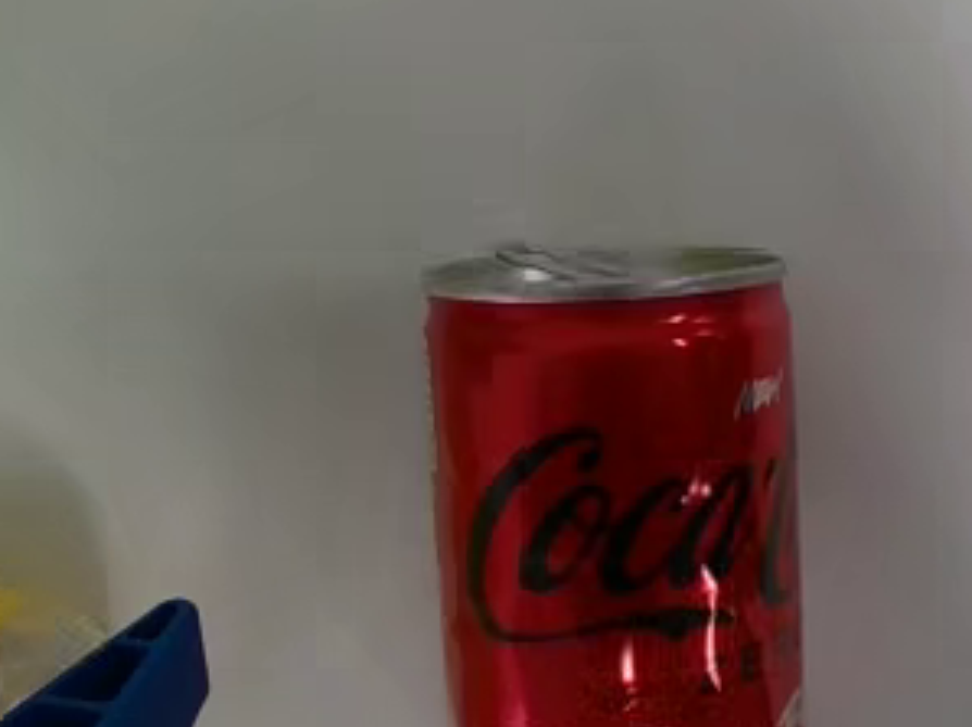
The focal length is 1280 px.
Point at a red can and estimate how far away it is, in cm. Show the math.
Pixel: (614, 487)
Endpoints: (449, 649), (801, 633)
Size in pixels = √((801 - 449)² + (649 - 633)²) = 352 px
Physical size ≈ 4.9 cm
Depth = focal length · physical size / size in pixels = 1280 · 4.9 / 352 = 17.8 cm
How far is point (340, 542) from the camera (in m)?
0.218
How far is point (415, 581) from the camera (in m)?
0.218
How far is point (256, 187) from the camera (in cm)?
21.4
